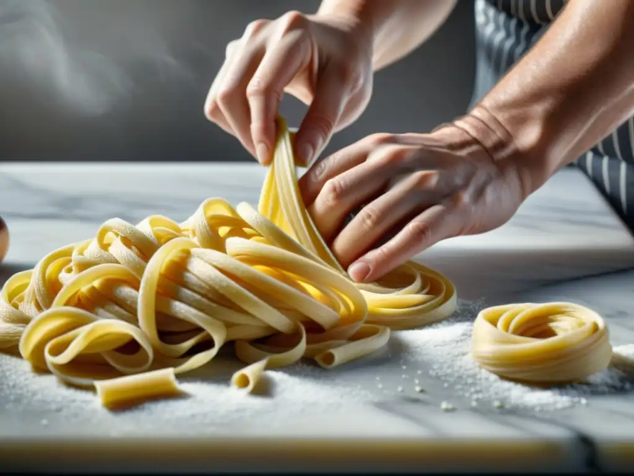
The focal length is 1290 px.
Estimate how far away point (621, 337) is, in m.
0.73
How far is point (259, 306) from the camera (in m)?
0.70
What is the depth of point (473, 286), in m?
0.81
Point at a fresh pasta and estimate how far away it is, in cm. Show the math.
Pixel: (542, 341)
Endpoints: (473, 339), (611, 346)
Apparent size = √((611 - 473)² + (346 - 339)²) = 138 px
Real size ≈ 7.3 cm
Distance = focal length · real size / apparent size = 1290 · 7.3 / 138 = 68.2 cm
